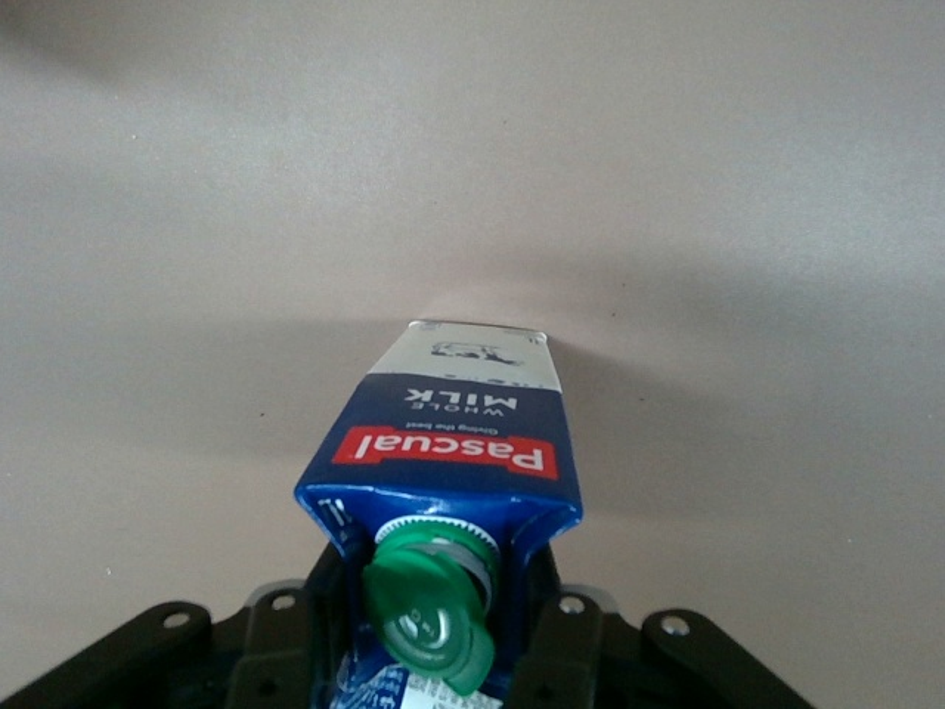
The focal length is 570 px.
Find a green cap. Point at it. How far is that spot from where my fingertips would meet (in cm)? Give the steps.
Where the fingertips would meet: pixel (441, 577), depth ≈ 16.4 cm
Green cap: pixel (424, 604), depth ≈ 12.7 cm
Forward = object depth - fingertip depth = 12.7 - 16.4 = -3.7 cm
Right of the fingertips ≈ -0.1 cm
Down from the fingertips ≈ -0.8 cm
Distance = √(forward² + right² + down²) = √((-3.7)² + (-0.1)² + (-0.8)²) = 3.8 cm
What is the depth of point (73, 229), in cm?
31.0
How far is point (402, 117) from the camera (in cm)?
28.9
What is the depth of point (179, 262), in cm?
31.2
